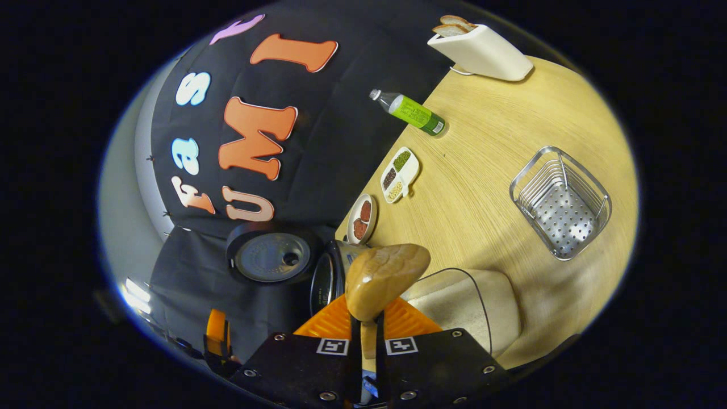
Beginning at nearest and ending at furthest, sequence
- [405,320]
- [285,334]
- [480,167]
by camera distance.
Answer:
[285,334] < [405,320] < [480,167]

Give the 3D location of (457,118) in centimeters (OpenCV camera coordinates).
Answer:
(22.7, -25.1, 35.2)

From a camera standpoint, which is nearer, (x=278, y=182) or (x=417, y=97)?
(x=417, y=97)

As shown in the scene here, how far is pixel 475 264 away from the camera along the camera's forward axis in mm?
244

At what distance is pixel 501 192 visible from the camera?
232 mm

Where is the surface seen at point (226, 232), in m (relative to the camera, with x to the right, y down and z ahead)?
(-0.893, 0.175, 0.920)

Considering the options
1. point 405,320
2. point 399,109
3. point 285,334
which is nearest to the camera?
point 285,334

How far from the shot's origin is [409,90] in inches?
19.32

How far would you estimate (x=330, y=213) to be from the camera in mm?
944

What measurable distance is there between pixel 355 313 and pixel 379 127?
66.4cm

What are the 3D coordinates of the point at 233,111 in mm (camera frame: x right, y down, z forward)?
(-497, -418, 454)

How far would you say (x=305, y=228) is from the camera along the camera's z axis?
40.1 cm

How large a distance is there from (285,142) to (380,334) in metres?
0.72

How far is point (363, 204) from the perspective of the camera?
27.69 inches

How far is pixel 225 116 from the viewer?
456 mm

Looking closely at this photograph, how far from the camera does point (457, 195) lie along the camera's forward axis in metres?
0.32

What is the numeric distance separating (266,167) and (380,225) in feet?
1.81

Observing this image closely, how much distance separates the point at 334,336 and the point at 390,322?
3.5 cm

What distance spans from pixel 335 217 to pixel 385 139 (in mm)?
537

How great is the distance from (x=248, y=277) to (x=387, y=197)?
481 millimetres

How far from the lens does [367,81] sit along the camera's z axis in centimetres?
46.4

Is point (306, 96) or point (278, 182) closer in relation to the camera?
point (306, 96)

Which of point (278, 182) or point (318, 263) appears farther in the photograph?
point (278, 182)
